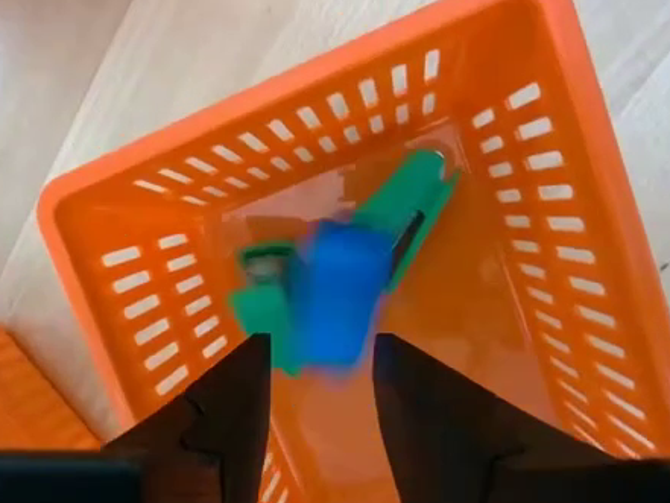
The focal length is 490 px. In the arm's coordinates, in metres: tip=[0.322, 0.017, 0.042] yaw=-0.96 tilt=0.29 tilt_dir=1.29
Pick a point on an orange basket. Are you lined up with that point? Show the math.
Orange basket: pixel (544, 233)
Going straight down, the gripper lands at: (324, 342)
Offset right in the image ≈ 0.052 m
Offset up in the image ≈ 0.026 m
Image right, in the arm's axes = (cos(yaw), sin(yaw)) = (cos(-0.96), sin(-0.96)) = (0.574, -0.819)
Image up, in the arm's axes = (-sin(yaw), cos(yaw)) = (0.819, 0.574)
Move = offset right · image right + offset up · image up = 0.052 · (0.574, -0.819) + 0.026 · (0.819, 0.574) = (0.051, -0.028) m
Goal = tip + move = (0.322, 0.017) + (0.051, -0.028) = (0.373, -0.011) m
Distance to move = √(0.051² + (-0.028)²) = 0.058 m
Lined up (within 0.02 m)? 0.058 ≥ 0.02, so no
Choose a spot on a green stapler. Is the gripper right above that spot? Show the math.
Green stapler: pixel (410, 211)
Going straight down, the gripper lands at: (324, 342)
Offset right in the image ≈ 0.021 m
Offset up in the image ≈ 0.032 m
Image right, in the arm's axes = (cos(yaw), sin(yaw)) = (cos(-0.96), sin(-0.96)) = (0.574, -0.819)
Image up, in the arm's axes = (-sin(yaw), cos(yaw)) = (0.819, 0.574)
Move = offset right · image right + offset up · image up = 0.021 · (0.574, -0.819) + 0.032 · (0.819, 0.574) = (0.038, 0.001) m
Goal = tip + move = (0.322, 0.017) + (0.038, 0.001) = (0.360, 0.018) m
Distance to move = √(0.038² + 0.001²) = 0.038 m
Lined up (within 0.02 m)? 0.038 ≥ 0.02, so no
